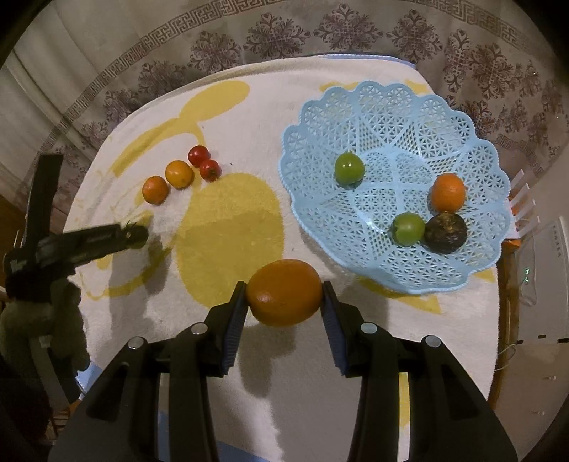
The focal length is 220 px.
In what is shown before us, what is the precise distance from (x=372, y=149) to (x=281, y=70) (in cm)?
25.7

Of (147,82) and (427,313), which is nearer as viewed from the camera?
(427,313)

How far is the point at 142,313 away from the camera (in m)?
0.217

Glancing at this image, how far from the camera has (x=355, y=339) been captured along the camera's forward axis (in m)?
0.072

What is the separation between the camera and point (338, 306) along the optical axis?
90 mm

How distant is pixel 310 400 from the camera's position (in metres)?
0.143

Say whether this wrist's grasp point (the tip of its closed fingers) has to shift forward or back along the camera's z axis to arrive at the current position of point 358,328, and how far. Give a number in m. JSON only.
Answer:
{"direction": "back", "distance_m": 0.054}

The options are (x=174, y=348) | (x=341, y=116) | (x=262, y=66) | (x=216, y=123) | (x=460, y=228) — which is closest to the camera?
(x=174, y=348)

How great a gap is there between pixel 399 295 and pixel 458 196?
0.101 m

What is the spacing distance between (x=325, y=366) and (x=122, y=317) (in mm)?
261

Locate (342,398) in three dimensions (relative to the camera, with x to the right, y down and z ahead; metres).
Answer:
(0.049, 0.136, 0.137)

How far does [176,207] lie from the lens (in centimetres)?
26.2

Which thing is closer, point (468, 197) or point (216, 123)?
point (468, 197)

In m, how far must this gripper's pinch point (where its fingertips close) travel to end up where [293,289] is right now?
0.029

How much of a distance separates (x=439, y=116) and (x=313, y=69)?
23.2 cm

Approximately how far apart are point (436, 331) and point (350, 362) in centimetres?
13.6

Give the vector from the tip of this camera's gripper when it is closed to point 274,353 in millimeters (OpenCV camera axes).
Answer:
(-8, 68, 40)

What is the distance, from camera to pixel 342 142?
0.686 feet

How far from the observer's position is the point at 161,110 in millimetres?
386

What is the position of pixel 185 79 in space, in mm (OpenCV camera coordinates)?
(-251, -401, 427)

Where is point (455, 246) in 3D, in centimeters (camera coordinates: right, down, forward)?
(13.5, 1.1, 13.1)

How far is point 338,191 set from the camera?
199 mm

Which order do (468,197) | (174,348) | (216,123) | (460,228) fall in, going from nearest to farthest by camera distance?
(174,348) → (460,228) → (468,197) → (216,123)

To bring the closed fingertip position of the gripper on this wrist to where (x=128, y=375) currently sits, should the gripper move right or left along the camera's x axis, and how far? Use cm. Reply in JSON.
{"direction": "left", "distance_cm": 5.0}

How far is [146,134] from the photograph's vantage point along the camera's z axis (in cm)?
35.4

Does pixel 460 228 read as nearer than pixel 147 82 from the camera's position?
Yes

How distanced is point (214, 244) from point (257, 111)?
0.207 m
